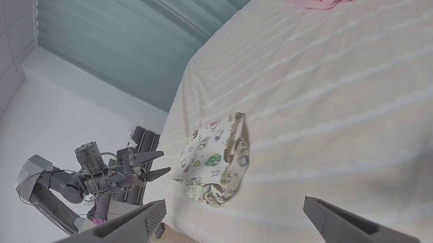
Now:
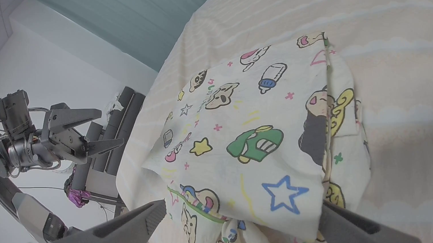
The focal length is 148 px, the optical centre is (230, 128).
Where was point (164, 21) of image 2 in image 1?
[164, 69]
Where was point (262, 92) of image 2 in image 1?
[215, 142]
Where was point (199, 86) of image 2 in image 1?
[195, 138]
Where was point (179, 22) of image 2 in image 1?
[177, 69]
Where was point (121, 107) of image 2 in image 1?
[135, 145]
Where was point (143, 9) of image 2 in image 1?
[146, 60]
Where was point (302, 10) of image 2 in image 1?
[240, 88]
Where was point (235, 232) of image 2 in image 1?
[208, 189]
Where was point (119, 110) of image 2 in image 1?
[134, 147]
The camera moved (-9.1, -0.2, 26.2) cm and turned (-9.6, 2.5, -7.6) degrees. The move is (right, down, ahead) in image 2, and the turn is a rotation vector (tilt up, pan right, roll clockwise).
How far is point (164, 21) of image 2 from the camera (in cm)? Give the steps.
Same point in image 1: (164, 69)
Lens distortion: too large to triangulate
Depth ≈ 133.9 cm
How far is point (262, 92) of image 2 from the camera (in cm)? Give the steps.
Same point in image 1: (215, 142)
Lens distortion: small
Corrected for the turn = (215, 142) rotated by (9.6, -2.5, 7.6) degrees = (208, 115)
Shift in x = 208 - 262 = -54 px
Pixels from centre = 208 - 230 = -22 px
Depth = (focal length * move right - pixels from centre * move ahead) / shift = (148 * (-9.1) - (-22) * 26.2) / (-54) = (-1346.8 - (-576.4)) / (-54) = -770.4 / (-54) = 14.3 cm
